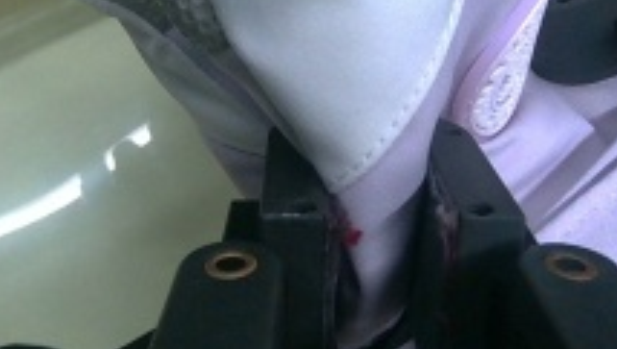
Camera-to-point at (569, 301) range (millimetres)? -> 62mm.
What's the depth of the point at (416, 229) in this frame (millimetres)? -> 88mm.
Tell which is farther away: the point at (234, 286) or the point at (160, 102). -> The point at (160, 102).
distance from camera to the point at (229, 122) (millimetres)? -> 92mm.
